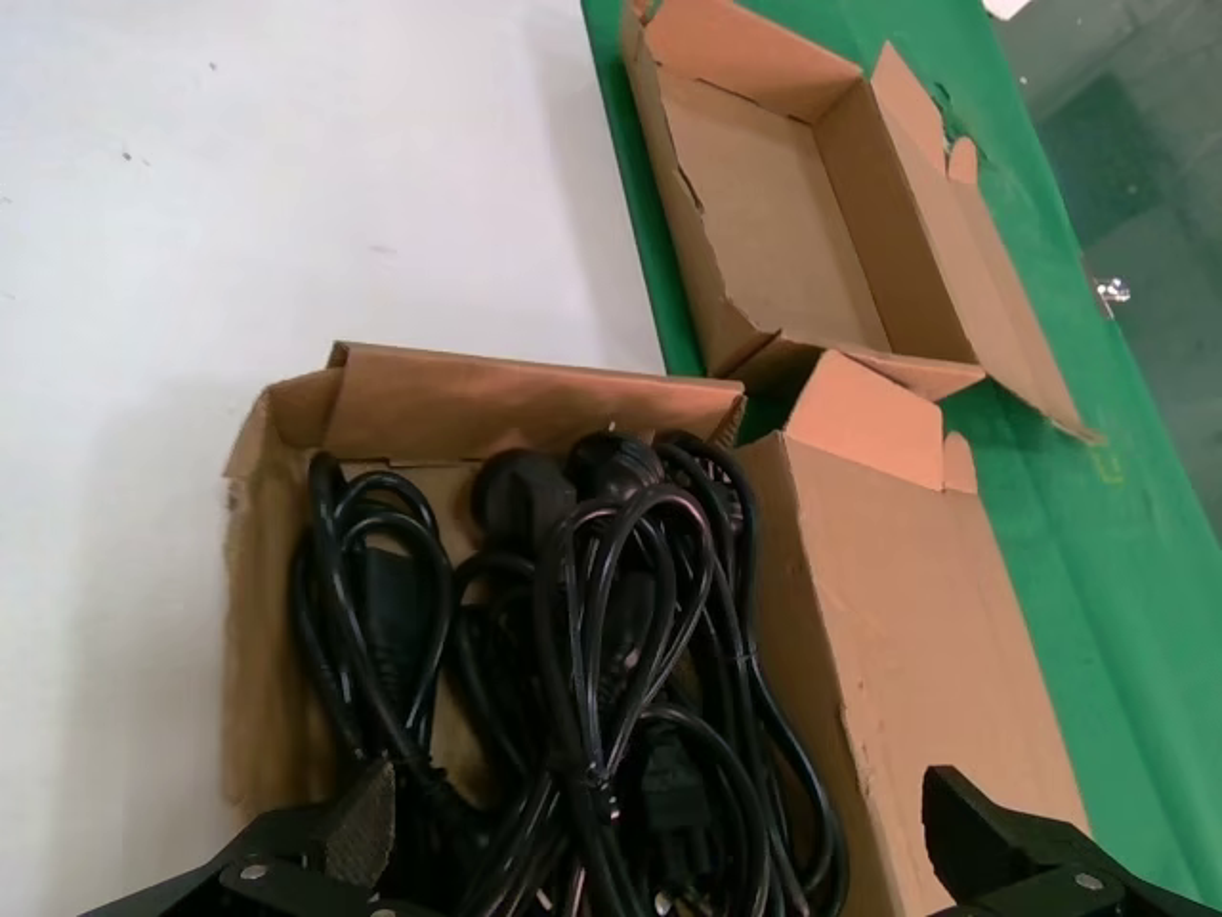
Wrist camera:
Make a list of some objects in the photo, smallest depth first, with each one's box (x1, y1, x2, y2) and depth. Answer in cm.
black power cable: [292, 432, 848, 917]; 23.7 cm
brown cardboard box: [225, 344, 1085, 917]; 34.0 cm
brown cardboard box: [622, 0, 1086, 436]; 51.5 cm

